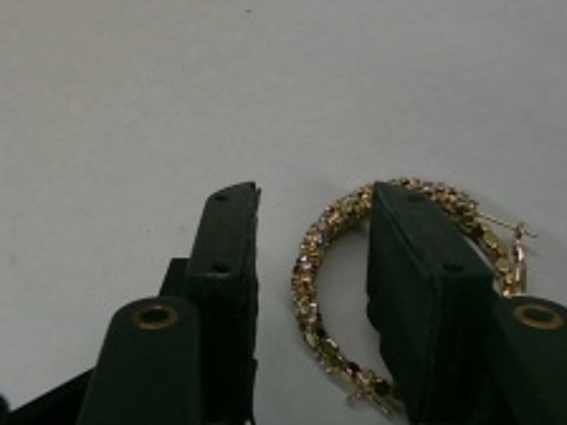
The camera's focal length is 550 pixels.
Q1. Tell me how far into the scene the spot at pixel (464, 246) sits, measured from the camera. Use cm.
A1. About 8 centimeters

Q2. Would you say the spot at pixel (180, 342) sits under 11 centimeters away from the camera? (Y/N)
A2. Y

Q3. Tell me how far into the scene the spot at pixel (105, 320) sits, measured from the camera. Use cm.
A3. About 13 centimeters

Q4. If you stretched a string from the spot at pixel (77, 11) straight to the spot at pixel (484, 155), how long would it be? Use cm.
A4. About 14 centimeters

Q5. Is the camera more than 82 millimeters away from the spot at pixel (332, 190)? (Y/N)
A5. Y

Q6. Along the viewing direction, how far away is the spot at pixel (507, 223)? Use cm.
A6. About 11 centimeters

